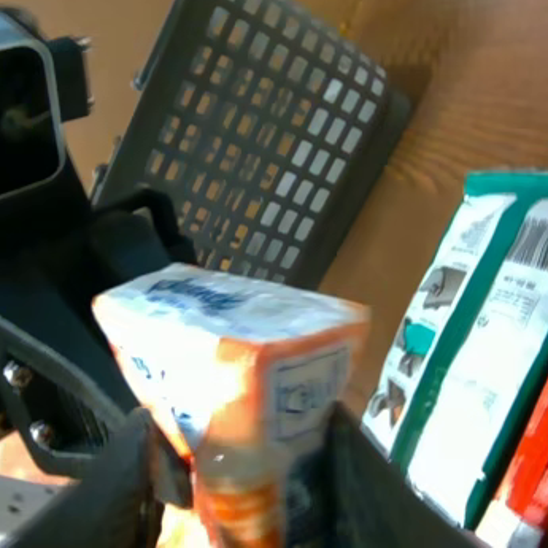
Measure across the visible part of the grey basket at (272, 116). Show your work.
Physical span: about 27.3 cm
Opposite edges: (141, 75), (366, 193)
Span in the image = sqrt((366 - 141)^2 + (193 - 75)^2) = 254 px
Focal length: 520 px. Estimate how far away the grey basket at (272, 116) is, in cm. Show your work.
Distance from the camera = focal length * physical span / span in the image = 520 * 27.3 / 254 = 55.9 cm
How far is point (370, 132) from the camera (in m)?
0.56
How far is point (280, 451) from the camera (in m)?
0.07
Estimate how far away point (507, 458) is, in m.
0.29
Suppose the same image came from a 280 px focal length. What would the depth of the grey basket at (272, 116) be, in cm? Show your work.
Distance from the camera = focal length * physical span / span in the image = 280 * 27.3 / 254 = 30.1 cm
